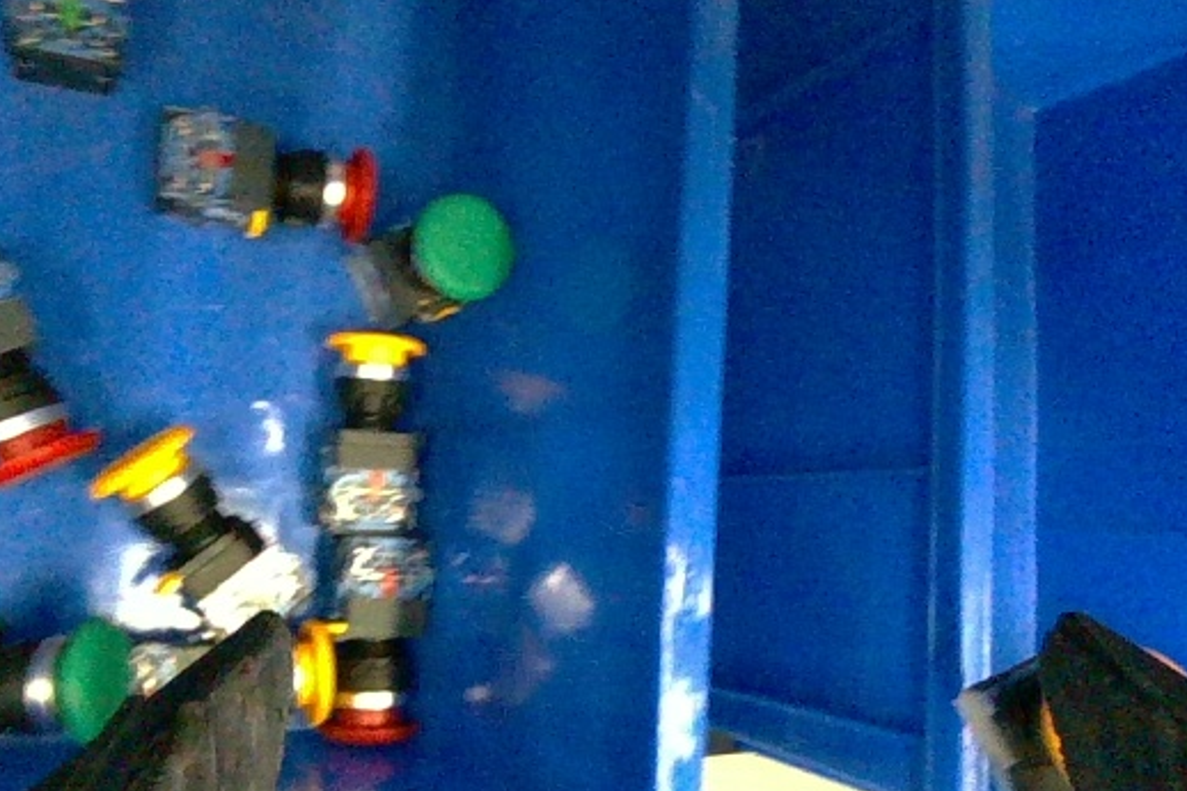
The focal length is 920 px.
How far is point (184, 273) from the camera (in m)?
0.335
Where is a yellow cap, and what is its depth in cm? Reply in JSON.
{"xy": [150, 464], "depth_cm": 29.6}
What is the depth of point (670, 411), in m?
0.262
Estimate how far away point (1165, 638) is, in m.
0.555
